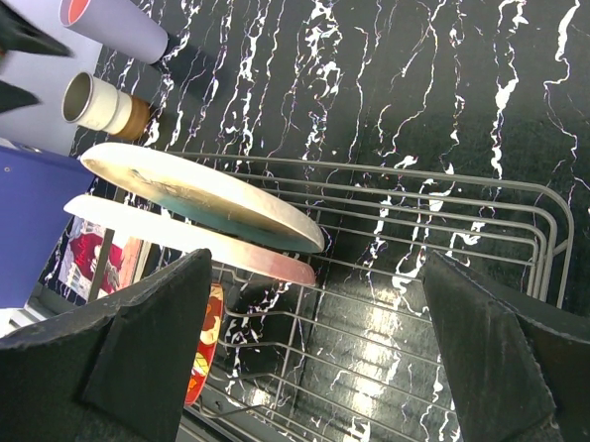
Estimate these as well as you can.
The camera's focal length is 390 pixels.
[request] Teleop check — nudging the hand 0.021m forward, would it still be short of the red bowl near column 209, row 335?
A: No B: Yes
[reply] B
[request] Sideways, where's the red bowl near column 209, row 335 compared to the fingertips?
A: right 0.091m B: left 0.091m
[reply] B
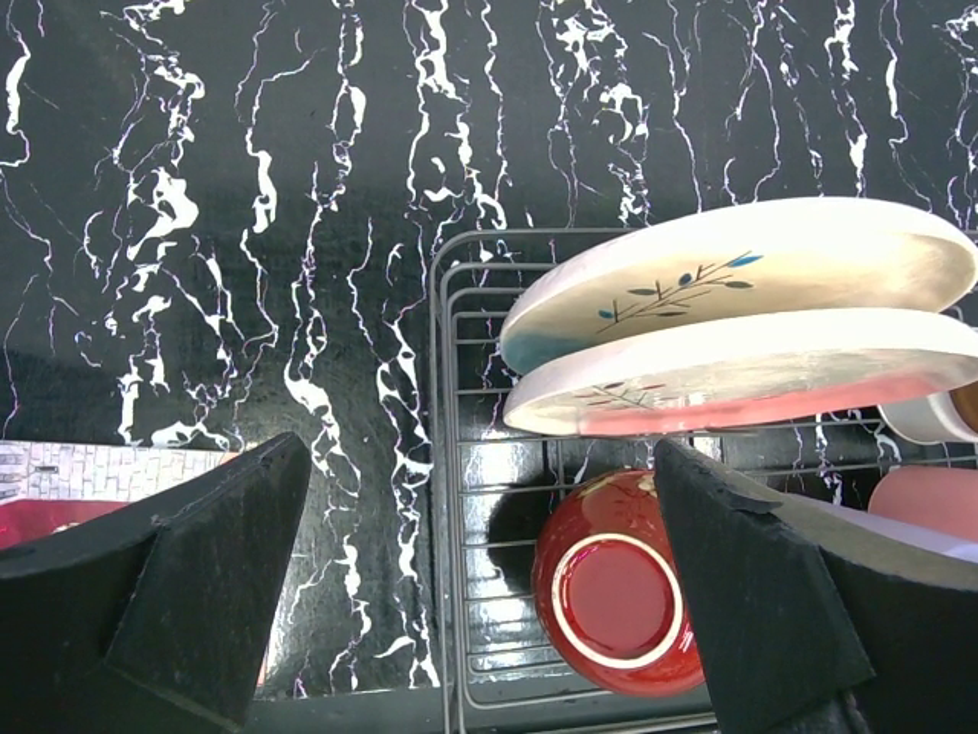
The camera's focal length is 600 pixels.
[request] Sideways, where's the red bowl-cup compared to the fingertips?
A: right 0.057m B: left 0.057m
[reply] A
